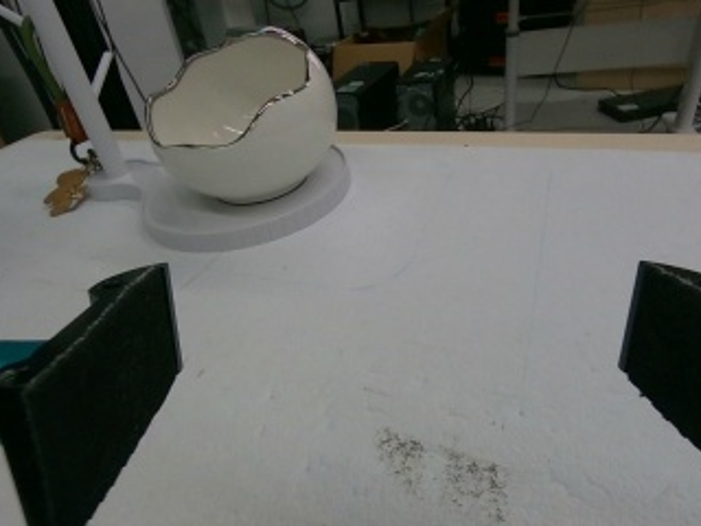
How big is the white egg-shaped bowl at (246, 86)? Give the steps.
True size ≈ 12.5 cm
Edges: (159, 156), (332, 88)
Apparent size = √((332 - 159)² + (156 - 88)²) = 186 px
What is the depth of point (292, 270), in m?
0.294
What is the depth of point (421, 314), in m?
0.246
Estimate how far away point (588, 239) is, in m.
0.275
